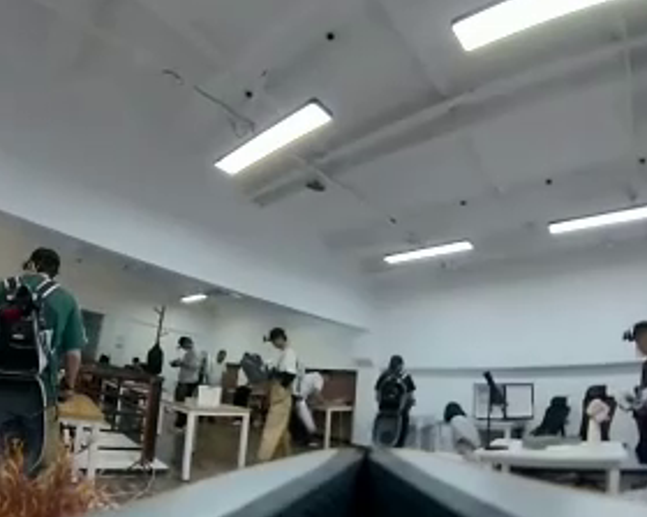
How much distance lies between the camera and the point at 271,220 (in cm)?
457.5

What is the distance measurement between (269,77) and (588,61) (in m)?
2.547

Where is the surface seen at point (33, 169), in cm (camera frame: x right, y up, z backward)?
(-262.0, 81.8, -265.8)

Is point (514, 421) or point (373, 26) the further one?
point (514, 421)

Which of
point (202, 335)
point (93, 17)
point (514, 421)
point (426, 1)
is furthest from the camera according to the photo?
point (202, 335)

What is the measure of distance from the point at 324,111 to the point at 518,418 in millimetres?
3897

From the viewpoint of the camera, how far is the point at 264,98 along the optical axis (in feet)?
10.026

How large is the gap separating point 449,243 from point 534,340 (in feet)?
5.827

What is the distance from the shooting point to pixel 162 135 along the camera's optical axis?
12.014ft

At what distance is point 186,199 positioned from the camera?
3.776 metres

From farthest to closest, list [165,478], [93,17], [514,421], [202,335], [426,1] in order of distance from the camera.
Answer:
[202,335] → [514,421] → [165,478] → [93,17] → [426,1]

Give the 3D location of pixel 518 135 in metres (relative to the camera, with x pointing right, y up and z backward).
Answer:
(1.790, 1.172, -2.865)

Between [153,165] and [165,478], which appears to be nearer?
[165,478]

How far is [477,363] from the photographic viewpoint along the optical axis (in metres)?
4.330

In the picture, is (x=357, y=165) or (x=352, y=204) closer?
(x=357, y=165)

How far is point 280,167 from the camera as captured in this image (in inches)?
153.95

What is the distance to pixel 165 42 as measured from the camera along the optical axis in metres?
2.570

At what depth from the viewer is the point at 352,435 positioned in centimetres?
509.0

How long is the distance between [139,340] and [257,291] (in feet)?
10.906

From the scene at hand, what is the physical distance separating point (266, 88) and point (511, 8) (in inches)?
86.63

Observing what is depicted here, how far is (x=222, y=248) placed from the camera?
4002 millimetres

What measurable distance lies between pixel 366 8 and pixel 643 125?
2.641 metres

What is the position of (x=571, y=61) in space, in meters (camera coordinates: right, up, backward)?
(1.779, 1.480, -2.007)
